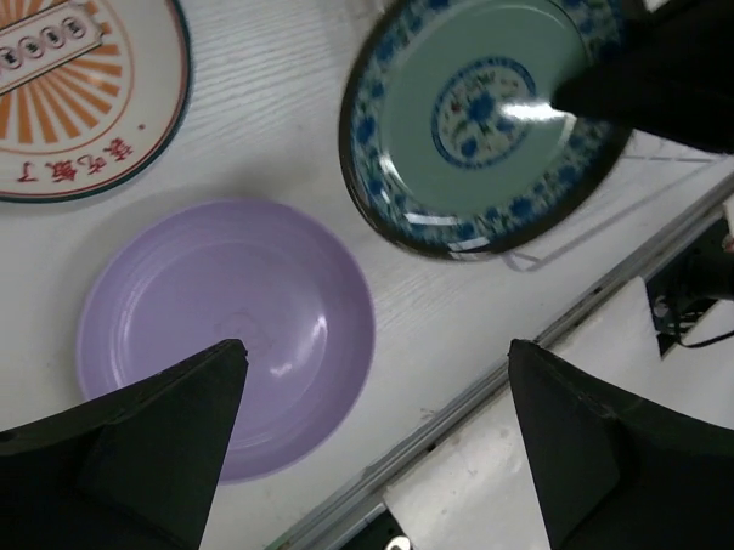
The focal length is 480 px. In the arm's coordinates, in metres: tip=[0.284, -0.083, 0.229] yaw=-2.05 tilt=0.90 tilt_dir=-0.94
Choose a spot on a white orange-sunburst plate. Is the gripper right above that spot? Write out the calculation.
White orange-sunburst plate: pixel (95, 72)
Where the gripper would land: (235, 293)
Offset right in the picture ≈ -0.076 m
Offset up in the picture ≈ 0.136 m
Picture right, in the arm's axes = (cos(yaw), sin(yaw)) = (cos(-2.05), sin(-2.05)) = (-0.461, -0.887)
Picture up, in the arm's axes = (-sin(yaw), cos(yaw)) = (0.887, -0.461)
Move = offset right × picture right + offset up × picture up = -0.076 × (-0.461, -0.887) + 0.136 × (0.887, -0.461) = (0.156, 0.005) m
New position = tip + move = (0.284, -0.083) + (0.156, 0.005) = (0.440, -0.078) m
Length of the move = √(0.156² + 0.005²) = 0.156 m
Lined up (within 0.02 m)? 0.156 ≥ 0.02, so no
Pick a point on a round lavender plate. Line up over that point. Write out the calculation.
Round lavender plate: pixel (252, 272)
Where the gripper would land: (235, 293)
Offset right in the picture ≈ 0.012 m
Offset up in the picture ≈ 0.014 m
Picture right, in the arm's axes = (cos(yaw), sin(yaw)) = (cos(-2.05), sin(-2.05)) = (-0.461, -0.887)
Picture up, in the arm's axes = (-sin(yaw), cos(yaw)) = (0.887, -0.461)
Move = offset right × picture right + offset up × picture up = 0.012 × (-0.461, -0.887) + 0.014 × (0.887, -0.461) = (0.007, -0.017) m
New position = tip + move = (0.284, -0.083) + (0.007, -0.017) = (0.291, -0.100) m
Length of the move = √(0.007² + (-0.017)²) = 0.018 m
Lined up already (within 0.02 m)? 0.018 < 0.02, so yes
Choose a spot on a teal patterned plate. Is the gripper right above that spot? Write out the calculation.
Teal patterned plate: pixel (463, 164)
Where the gripper would land: (235, 293)
Offset right in the picture ≈ 0.085 m
Offset up in the picture ≈ 0.073 m
Picture right, in the arm's axes = (cos(yaw), sin(yaw)) = (cos(-2.05), sin(-2.05)) = (-0.461, -0.887)
Picture up, in the arm's axes = (-sin(yaw), cos(yaw)) = (0.887, -0.461)
Move = offset right × picture right + offset up × picture up = 0.085 × (-0.461, -0.887) + 0.073 × (0.887, -0.461) = (0.026, -0.109) m
New position = tip + move = (0.284, -0.083) + (0.026, -0.109) = (0.310, -0.192) m
Length of the move = √(0.026² + (-0.109)²) = 0.112 m
Lined up (within 0.02 m)? 0.112 ≥ 0.02, so no
